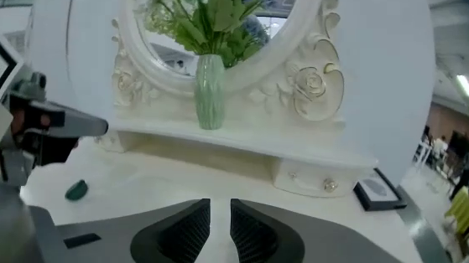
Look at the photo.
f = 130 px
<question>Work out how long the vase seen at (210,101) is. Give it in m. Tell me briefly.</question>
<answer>0.123 m end to end.</answer>
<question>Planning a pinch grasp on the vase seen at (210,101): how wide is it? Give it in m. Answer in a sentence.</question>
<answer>That'd be about 0.047 m.</answer>
